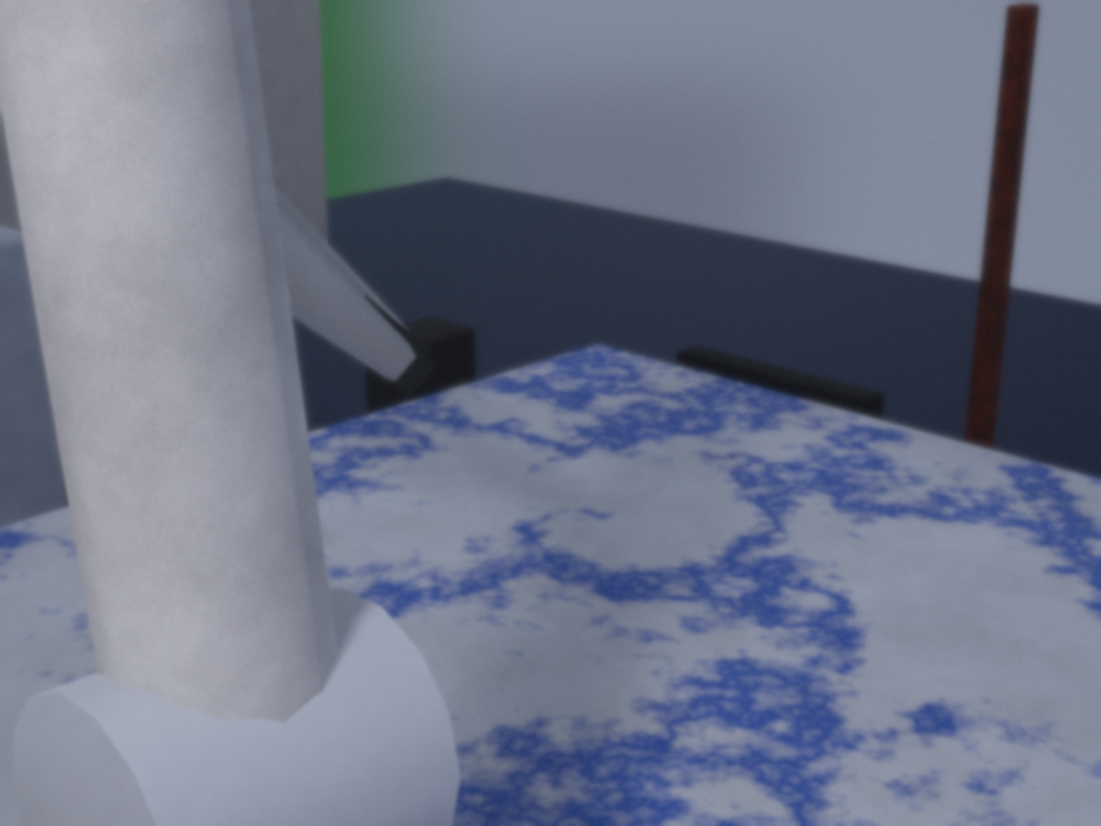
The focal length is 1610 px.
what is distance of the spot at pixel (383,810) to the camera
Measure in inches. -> 17.2
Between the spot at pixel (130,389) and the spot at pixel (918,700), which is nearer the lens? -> spot at pixel (130,389)
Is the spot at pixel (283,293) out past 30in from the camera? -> No.
